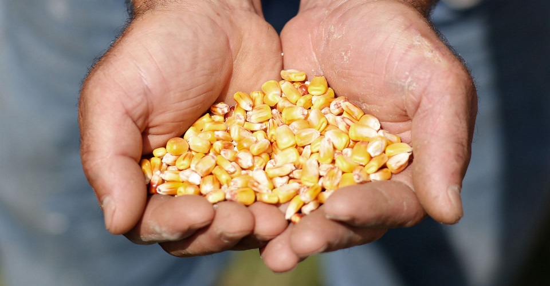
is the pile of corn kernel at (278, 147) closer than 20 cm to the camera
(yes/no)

No

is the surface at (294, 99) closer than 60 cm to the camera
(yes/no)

Yes

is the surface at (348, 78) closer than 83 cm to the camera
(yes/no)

Yes

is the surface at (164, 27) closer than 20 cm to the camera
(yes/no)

No

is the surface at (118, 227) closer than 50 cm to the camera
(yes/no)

Yes

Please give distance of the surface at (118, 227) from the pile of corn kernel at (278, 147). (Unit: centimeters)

8.6

